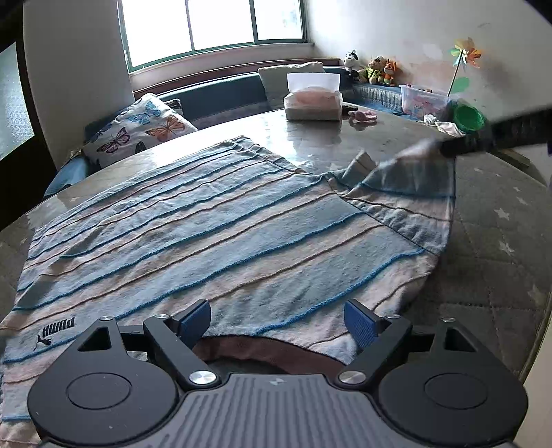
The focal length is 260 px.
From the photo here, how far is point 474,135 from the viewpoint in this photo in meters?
0.141

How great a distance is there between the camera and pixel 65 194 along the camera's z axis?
42.1 centimetres

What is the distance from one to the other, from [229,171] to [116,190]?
0.196 m

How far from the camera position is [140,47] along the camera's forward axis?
169.3 cm

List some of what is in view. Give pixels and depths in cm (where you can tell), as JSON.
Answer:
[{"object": "shirt sleeve", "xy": [407, 172]}, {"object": "small black cat logo", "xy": [44, 339]}, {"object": "green bowl", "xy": [467, 117], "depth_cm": 127.2}]

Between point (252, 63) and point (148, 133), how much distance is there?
54.83 inches

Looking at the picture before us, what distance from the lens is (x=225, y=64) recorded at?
2089 millimetres

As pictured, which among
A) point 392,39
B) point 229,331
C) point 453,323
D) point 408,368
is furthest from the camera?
point 392,39

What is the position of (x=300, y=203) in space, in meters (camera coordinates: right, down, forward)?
(0.023, -0.039, 0.260)

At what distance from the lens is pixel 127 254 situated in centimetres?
23.7

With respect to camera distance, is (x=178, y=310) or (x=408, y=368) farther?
(x=178, y=310)

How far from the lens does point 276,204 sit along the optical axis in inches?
10.45

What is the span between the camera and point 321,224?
22.9cm

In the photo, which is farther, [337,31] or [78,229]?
[337,31]

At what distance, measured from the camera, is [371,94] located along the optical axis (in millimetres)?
1894

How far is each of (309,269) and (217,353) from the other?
9.1 cm

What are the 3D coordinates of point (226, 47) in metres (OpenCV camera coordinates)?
(-0.549, -2.059, 2.096)

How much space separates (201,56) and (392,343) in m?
2.738
